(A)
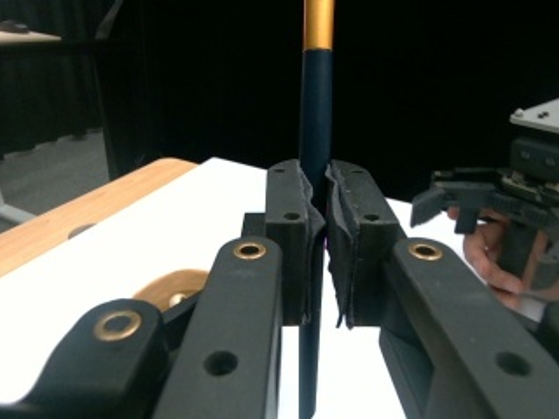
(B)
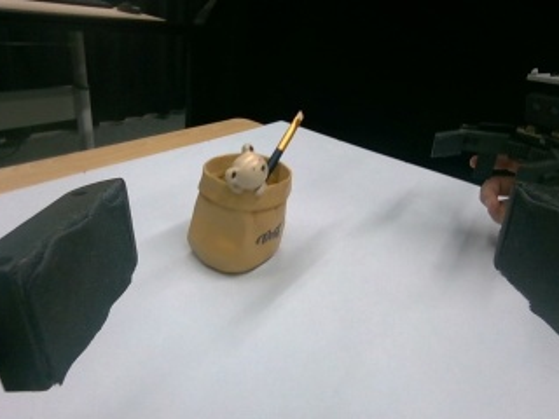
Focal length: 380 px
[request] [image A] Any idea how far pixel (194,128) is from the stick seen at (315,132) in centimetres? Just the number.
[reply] 112.7
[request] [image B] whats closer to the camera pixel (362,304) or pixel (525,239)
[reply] pixel (525,239)
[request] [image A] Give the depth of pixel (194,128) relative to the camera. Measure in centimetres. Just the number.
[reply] 116.4
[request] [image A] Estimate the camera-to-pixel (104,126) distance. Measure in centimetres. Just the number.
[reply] 133.4
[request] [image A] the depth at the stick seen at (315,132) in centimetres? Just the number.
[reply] 9.3
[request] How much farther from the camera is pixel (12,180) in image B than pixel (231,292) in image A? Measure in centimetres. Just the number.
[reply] 36.8
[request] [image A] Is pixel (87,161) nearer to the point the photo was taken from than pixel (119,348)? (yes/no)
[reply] No.
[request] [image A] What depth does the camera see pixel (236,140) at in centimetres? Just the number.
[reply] 107.5
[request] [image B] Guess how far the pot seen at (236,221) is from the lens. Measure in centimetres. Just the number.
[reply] 29.2
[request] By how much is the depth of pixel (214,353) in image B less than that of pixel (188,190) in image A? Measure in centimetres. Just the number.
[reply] 28.8
